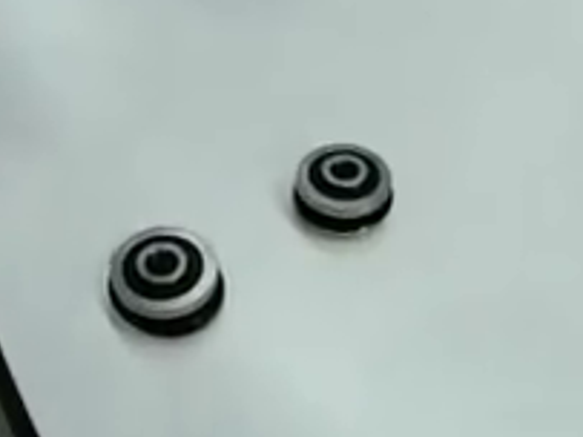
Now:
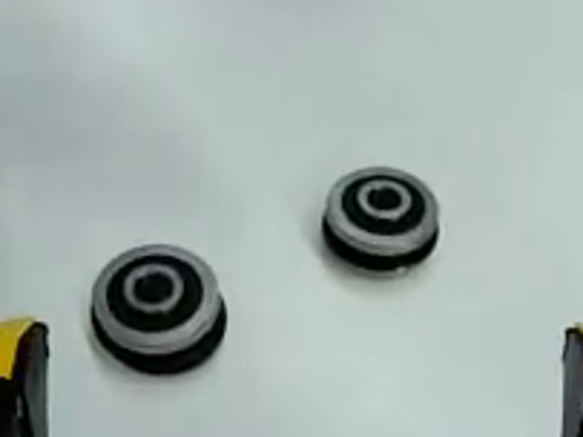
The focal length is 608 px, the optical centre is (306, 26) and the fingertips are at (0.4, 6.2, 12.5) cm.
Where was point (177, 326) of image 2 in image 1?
[184, 293]
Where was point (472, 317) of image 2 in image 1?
[433, 270]
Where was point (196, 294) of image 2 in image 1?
[198, 266]
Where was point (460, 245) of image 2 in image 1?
[416, 208]
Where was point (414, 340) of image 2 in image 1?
[383, 293]
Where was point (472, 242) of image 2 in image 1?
[427, 206]
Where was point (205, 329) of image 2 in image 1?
[208, 294]
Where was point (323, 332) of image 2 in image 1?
[304, 289]
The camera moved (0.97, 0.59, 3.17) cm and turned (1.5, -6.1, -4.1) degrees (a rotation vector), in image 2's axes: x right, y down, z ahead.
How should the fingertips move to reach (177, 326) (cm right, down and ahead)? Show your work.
In image 1: (184, 293)
Lens distortion: noticeable, but triangulation still works here
With the camera's turn undone = (184, 293) rotated by (-1.5, 6.1, 4.1) degrees = (230, 300)
Shift in x = 230 - 177 = 53 px
Pixels from centre = 230 - 306 = -76 px
Depth = (focal length * move right - pixels from centre * move ahead) / shift = (608 * 0.97 - (-76) * 3.17) / 53 = (589.76 - (-240.92)) / 53 = 830.68 / 53 = 15.7 cm
Right of the camera ~ -3.7 cm
Down from the camera ~ 8.6 cm
Offset = (right, down, depth) - fingertips = (-3.7, 8.6, 15.7) - (0.4, 6.2, 12.5) = (-4.1, 2.4, 3.2) cm
Between the fingers? no
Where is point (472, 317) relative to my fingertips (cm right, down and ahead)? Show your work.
In image 1: (433, 270)
Lens distortion: too large to triangulate
Depth by eye ~ 19.1 cm
Right of the camera ~ 5.8 cm
Down from the camera ~ 10.2 cm
Offset = (right, down, depth) - fingertips = (5.8, 10.2, 19.1) - (0.4, 6.2, 12.5) = (5.4, 4.0, 6.6) cm
Between the fingers? no
